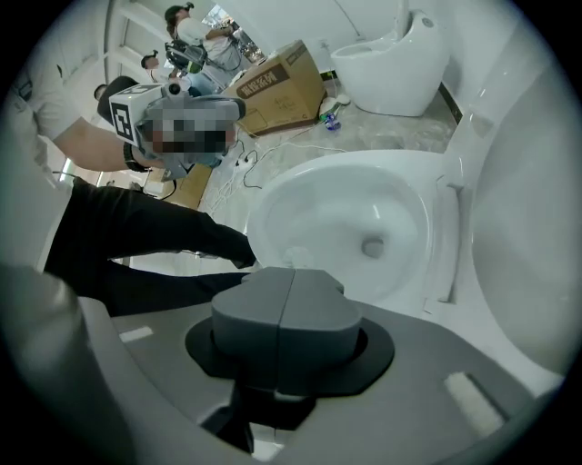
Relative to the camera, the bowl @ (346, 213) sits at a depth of 40.1 centimetres.
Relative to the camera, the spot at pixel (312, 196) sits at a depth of 38.4 centimetres.
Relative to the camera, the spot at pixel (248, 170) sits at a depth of 110.7 centimetres.
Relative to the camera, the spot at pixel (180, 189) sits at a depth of 121.8 centimetres.
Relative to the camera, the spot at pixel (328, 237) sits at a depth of 44.7 centimetres.
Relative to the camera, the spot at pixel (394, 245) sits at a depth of 34.6 centimetres.
